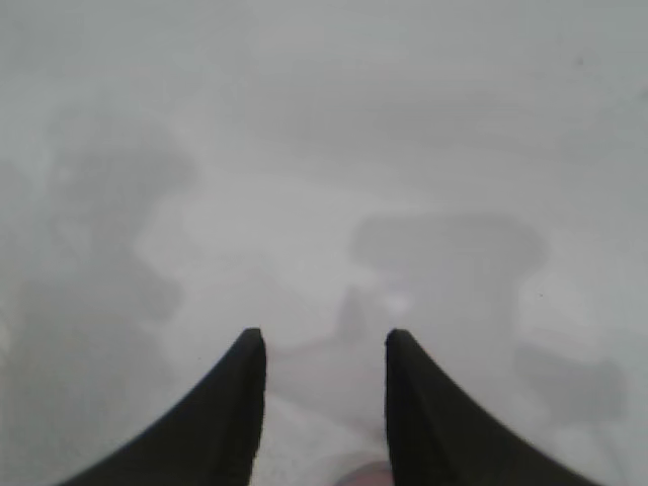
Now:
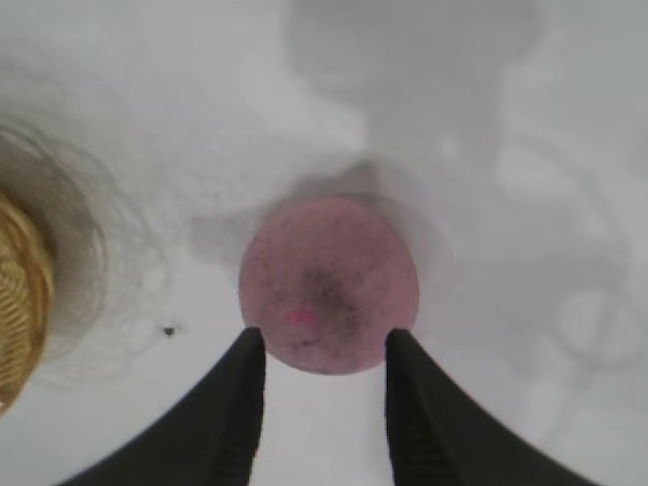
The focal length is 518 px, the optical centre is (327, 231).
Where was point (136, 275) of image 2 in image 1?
out of view
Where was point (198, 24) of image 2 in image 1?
[277, 332]
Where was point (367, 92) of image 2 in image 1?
hidden
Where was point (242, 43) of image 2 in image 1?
[309, 344]
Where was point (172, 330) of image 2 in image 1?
out of view
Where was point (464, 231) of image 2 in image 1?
out of view
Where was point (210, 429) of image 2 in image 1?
on the gripper
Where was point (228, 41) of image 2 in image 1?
[298, 343]
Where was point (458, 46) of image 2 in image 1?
[473, 344]
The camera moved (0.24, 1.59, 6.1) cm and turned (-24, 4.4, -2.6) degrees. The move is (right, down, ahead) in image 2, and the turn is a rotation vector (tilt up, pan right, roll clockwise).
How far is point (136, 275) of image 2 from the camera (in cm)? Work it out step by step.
Same point in image 1: out of view, so can't triangulate
Depth by eye ~ 22.5 cm
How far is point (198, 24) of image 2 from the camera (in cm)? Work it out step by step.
Same point in image 1: (277, 332)
Lens distortion: small
Without the rotation = (277, 332) rotated by (24, -4.4, 2.6) degrees = (236, 108)
Disparity in y = 108 - 24 = 84 px
Pixels from centre = 108 - 231 = -123 px
Depth = (focal length * move down - pixels from centre * move ahead) / disparity = (518 * 1.59 - (-123) * 6.1) / 84 = (823.62 - (-750.3)) / 84 = 1573.92 / 84 = 18.7 cm
